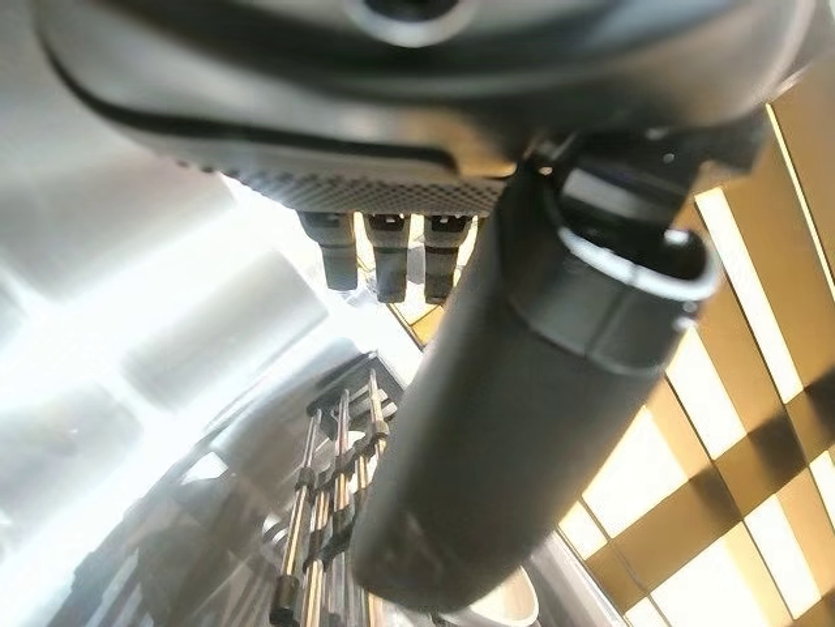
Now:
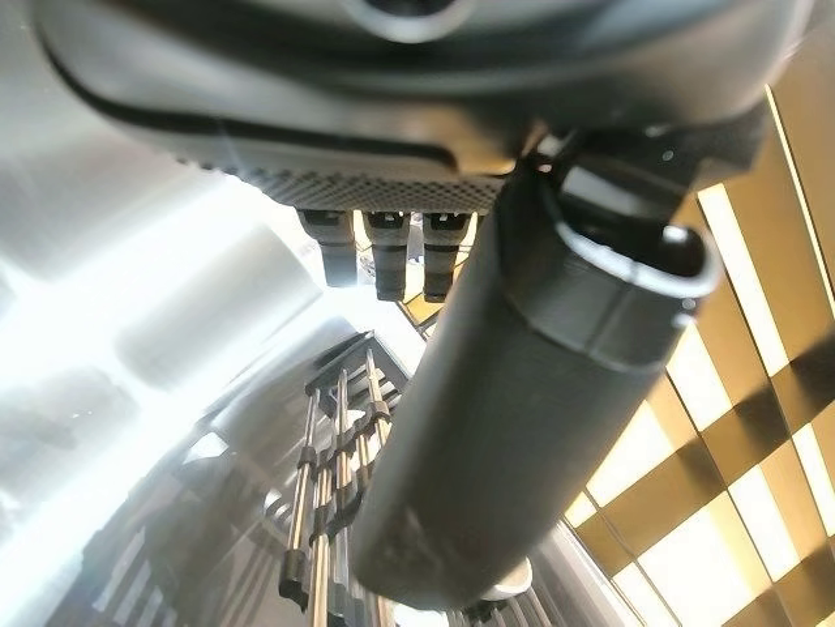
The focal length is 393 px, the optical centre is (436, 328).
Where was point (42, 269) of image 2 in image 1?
[52, 289]
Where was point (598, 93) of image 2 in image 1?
on the gripper
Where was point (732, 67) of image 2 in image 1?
on the gripper
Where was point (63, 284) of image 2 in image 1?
[72, 303]
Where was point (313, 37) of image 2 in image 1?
on the gripper
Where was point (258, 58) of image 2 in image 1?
on the gripper
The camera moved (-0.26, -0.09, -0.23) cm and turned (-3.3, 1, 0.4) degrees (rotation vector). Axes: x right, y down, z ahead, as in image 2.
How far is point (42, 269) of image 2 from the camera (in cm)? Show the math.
Match in image 1: (52, 289)
Lens distortion: small
Corrected for the turn = (52, 289) rotated by (3.3, -1, -0.4) degrees = (35, 268)
Shift in x = 35 − 42 = -7 px, too small to triangulate
Depth by eye ≈ 32.4 cm
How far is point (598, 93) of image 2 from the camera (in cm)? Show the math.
Match in image 1: it moves with the camera, so can't triangulate
Depth by eye ≈ 4.7 cm
